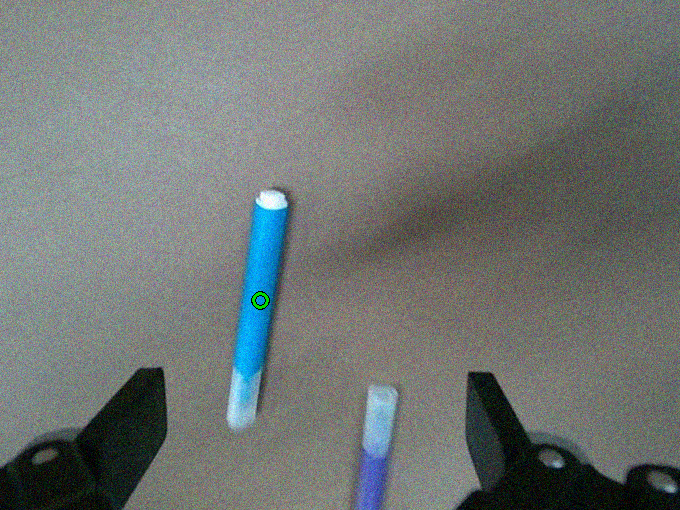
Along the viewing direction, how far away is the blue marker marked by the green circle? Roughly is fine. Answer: approx. 26 centimetres
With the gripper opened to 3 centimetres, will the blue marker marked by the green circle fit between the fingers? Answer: yep
